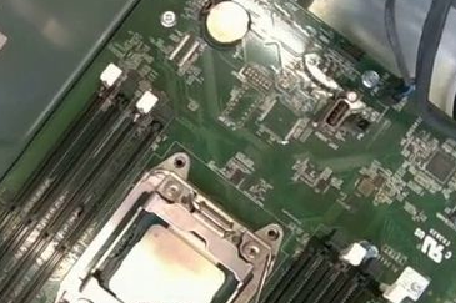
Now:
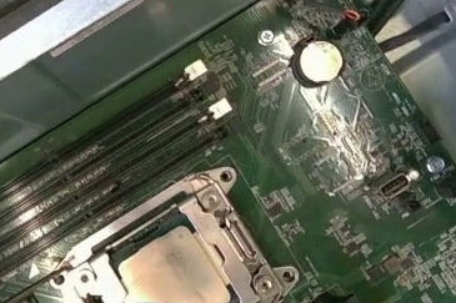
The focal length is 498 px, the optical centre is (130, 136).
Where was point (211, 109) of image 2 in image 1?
[139, 105]
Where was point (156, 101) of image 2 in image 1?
[88, 116]
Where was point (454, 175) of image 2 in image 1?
[390, 82]
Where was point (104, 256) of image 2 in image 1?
[92, 280]
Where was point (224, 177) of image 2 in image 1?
[178, 164]
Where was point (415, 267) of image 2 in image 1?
[387, 181]
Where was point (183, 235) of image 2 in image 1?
[157, 233]
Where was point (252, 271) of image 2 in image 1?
[236, 242]
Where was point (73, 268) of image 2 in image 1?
[68, 302]
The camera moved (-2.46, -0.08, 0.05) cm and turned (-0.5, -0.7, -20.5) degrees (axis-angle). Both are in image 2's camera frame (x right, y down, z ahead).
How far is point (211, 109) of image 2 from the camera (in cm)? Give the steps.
Same point in image 1: (139, 105)
Lens distortion: small
Corrected for the turn = (139, 105) rotated by (0.5, 0.7, 20.5) degrees = (156, 107)
Parallax in x = 156 − 211 = -55 px
Pixels from centre = 156 − 130 = 26 px
Depth = (focal length × move right − pixels from centre × move ahead) ÷ parallax = (498 × (-2.46) − 26 × 0.05) ÷ (-55) = (-1225.08 − 1.3) ÷ (-55) = -1226.38 ÷ (-55) = 22.3 cm
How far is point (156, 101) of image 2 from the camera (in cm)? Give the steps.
Same point in image 1: (88, 116)
Lens distortion: small
Corrected for the turn = (88, 116) rotated by (0.5, 0.7, 20.5) degrees = (104, 99)
Parallax in x = 104 − 156 = -52 px
Pixels from centre = 104 − 130 = -26 px
Depth = (focal length × move right − pixels from centre × move ahead) ÷ parallax = (498 × (-2.46) − (-26) × 0.05) ÷ (-52) = (-1225.08 − (-1.3)) ÷ (-52) = -1223.78 ÷ (-52) = 23.5 cm
